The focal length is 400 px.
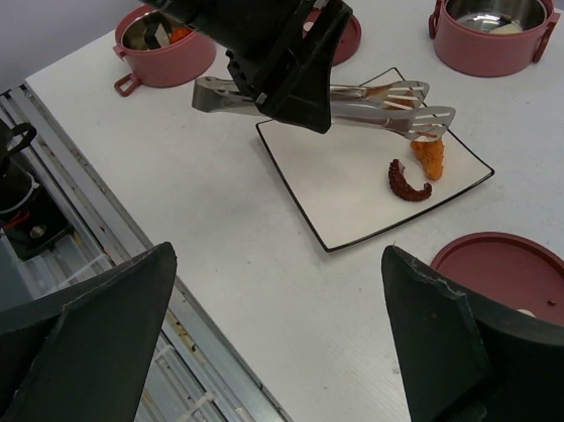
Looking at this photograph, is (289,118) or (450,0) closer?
(289,118)

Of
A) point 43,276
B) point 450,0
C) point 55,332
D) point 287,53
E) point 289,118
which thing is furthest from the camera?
point 450,0

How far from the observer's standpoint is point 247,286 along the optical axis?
431 mm

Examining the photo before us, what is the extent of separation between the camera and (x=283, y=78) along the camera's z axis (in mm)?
304

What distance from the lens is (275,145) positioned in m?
0.512

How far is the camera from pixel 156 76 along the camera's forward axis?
616 mm

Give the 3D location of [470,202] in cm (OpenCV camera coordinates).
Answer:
(21.7, -0.9, 44.6)

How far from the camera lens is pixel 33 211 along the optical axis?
52.4 cm

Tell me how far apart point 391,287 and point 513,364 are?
7.4 cm

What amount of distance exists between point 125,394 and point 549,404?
0.328ft

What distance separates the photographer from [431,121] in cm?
40.5

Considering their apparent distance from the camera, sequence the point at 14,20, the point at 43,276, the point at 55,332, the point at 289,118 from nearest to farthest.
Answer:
1. the point at 55,332
2. the point at 289,118
3. the point at 43,276
4. the point at 14,20

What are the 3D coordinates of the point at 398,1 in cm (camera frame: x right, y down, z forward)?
(20.1, -36.4, 67.4)

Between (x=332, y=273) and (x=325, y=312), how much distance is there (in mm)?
44

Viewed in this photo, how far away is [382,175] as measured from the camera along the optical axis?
0.473 m

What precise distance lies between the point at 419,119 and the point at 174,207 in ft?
1.014

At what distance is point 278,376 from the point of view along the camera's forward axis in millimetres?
377

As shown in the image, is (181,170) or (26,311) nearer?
(26,311)

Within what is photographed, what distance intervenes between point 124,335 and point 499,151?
19.56 inches

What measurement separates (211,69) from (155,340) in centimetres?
58.6

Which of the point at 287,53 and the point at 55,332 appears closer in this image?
the point at 55,332

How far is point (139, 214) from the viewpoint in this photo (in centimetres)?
50.7

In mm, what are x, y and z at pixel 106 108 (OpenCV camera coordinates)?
(-277, -163, 629)
